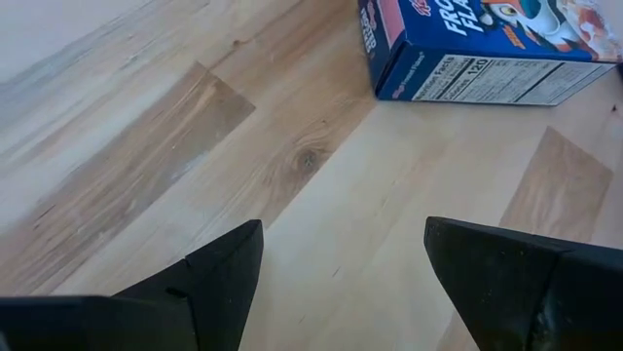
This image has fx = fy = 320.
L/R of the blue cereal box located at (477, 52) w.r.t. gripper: right
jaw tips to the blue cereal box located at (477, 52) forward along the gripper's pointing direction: 2.3 in
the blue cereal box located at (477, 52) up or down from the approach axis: up
